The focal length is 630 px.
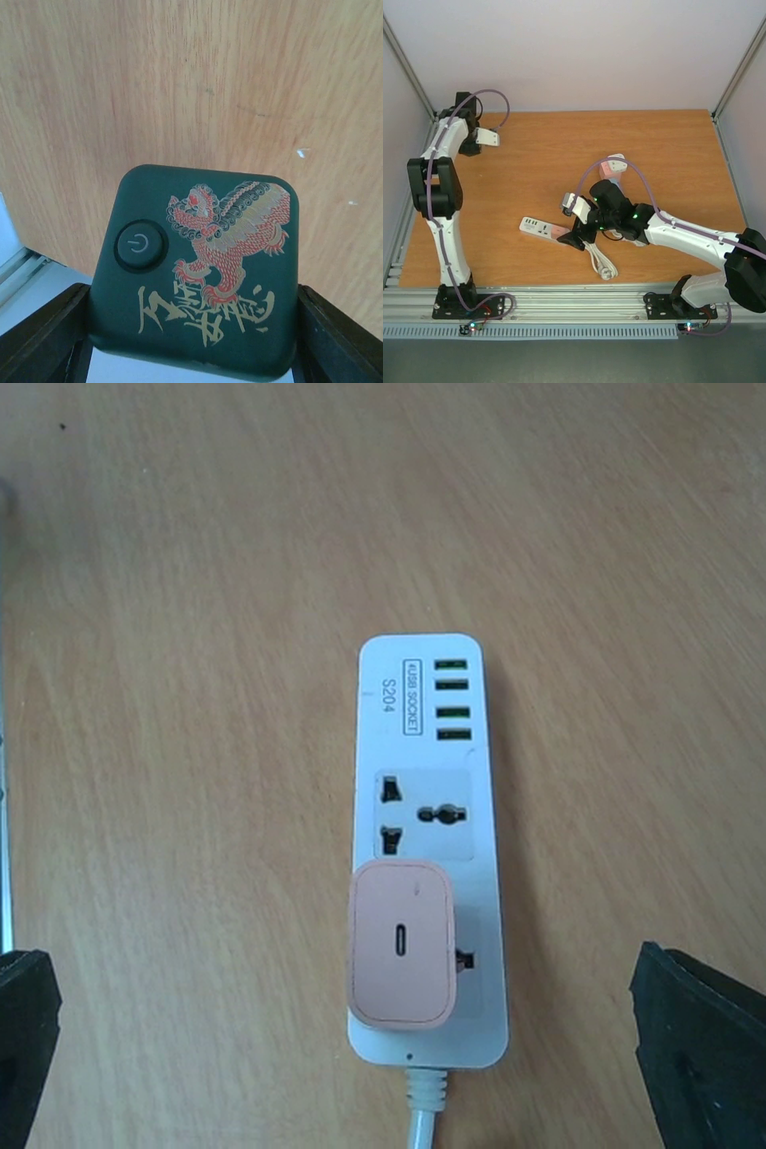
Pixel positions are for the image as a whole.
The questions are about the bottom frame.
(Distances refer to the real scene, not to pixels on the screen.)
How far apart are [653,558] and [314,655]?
168 millimetres

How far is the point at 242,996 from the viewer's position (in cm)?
22.6

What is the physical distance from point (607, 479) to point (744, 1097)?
1.072 feet

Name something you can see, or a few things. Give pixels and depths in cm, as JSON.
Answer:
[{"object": "strip", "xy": [432, 742], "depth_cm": 23.4}]

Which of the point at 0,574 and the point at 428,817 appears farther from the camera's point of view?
the point at 0,574

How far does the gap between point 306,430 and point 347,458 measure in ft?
0.119

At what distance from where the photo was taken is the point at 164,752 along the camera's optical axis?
0.890 feet

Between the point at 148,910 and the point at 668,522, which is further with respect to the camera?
the point at 668,522

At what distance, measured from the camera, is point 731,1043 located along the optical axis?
74 mm

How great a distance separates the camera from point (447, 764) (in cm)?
23.0

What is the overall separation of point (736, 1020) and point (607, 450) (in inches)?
13.42

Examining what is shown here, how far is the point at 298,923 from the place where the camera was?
0.777ft

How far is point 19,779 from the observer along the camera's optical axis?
0.269 meters

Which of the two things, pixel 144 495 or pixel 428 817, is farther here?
pixel 144 495

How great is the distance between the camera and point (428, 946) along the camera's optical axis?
6.32 inches

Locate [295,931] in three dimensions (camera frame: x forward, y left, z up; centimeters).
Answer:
(23.5, 3.3, -6.2)

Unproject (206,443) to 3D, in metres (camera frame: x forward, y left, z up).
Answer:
(0.360, 0.104, 0.190)

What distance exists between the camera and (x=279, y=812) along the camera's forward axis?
0.843 feet
